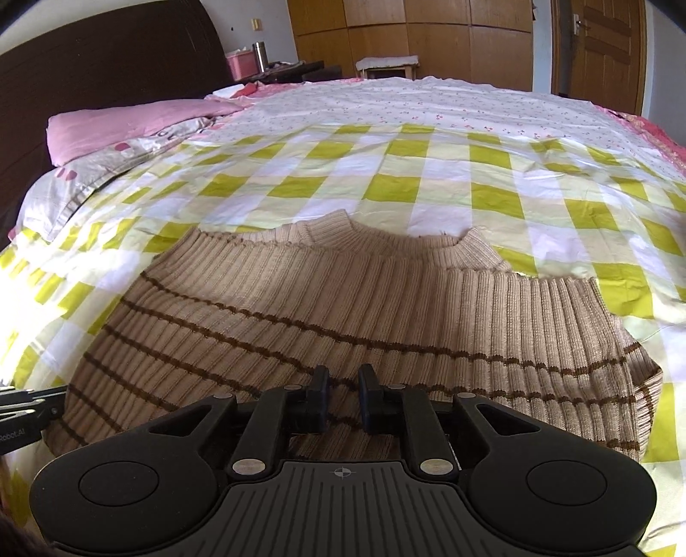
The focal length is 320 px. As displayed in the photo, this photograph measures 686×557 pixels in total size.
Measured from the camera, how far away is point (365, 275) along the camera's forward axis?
221 mm

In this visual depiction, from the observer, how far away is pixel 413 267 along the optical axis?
223 mm

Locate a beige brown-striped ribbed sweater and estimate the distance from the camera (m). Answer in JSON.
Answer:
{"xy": [343, 308], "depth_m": 0.202}

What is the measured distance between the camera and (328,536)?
40 millimetres

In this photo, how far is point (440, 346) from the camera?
0.177 m

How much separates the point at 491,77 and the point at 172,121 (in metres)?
1.958

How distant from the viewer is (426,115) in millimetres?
546

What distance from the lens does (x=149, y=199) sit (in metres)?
0.419

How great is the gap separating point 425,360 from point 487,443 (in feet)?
0.363

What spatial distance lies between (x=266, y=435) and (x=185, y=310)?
172mm

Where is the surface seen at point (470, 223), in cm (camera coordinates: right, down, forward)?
(11.3, -6.5, 26.5)

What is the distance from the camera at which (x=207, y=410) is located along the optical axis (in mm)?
80

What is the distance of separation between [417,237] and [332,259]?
7.5 cm

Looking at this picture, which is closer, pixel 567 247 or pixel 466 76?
pixel 567 247

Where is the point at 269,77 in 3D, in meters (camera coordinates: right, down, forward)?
(-0.358, -1.052, 1.249)

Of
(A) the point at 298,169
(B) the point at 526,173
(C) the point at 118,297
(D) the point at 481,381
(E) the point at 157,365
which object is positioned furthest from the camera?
(A) the point at 298,169

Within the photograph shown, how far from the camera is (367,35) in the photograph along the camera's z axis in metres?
1.659

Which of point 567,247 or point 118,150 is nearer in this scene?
point 567,247
